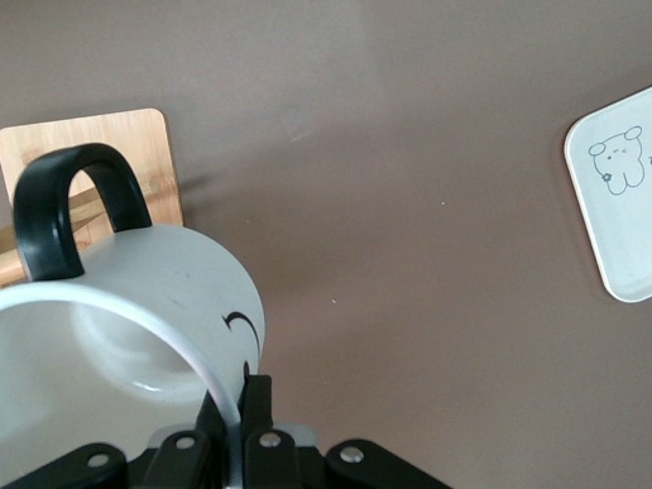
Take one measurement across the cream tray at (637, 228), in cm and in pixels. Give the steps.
Physical size ≈ 21.4 cm
Edge pixels: (617, 101), (617, 298)
Size in pixels = 298 − 101 = 197 px
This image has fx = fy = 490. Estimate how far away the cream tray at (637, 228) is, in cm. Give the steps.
Distance = focal length × physical size / size in pixels = 490 × 21.4 / 197 = 53.2 cm
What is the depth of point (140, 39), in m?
0.458
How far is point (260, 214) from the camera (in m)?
0.497
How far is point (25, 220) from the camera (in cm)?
12.3
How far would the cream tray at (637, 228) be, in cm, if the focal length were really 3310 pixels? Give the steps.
Distance = focal length × physical size / size in pixels = 3310 × 21.4 / 197 = 359.6 cm
